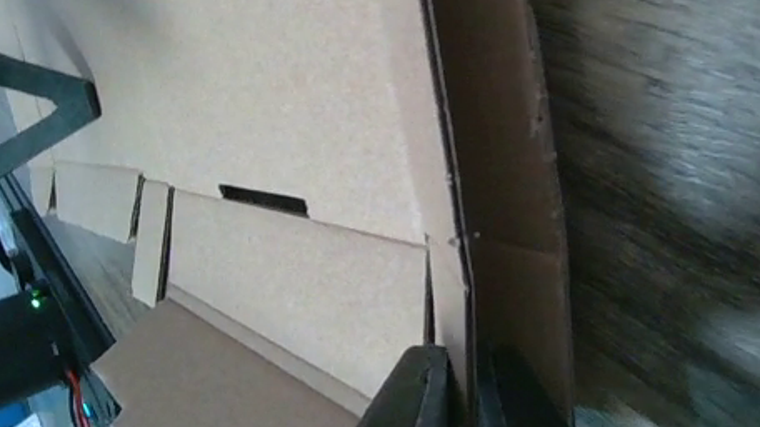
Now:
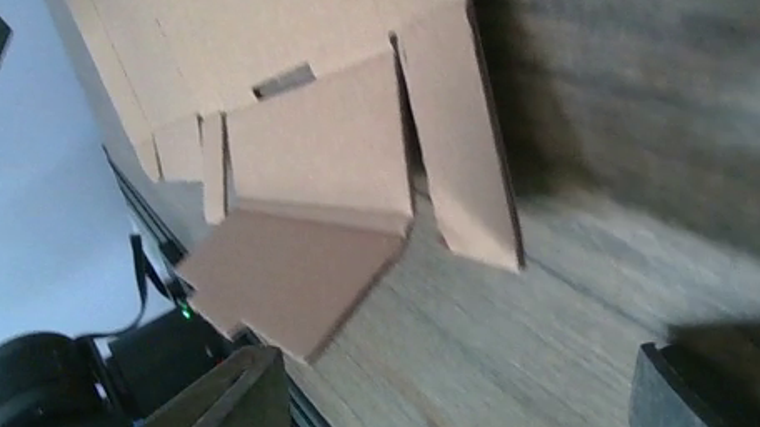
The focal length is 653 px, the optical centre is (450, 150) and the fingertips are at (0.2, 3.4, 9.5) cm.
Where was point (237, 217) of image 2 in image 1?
[173, 312]
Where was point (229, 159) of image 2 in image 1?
[169, 238]
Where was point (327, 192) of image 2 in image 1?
[304, 341]
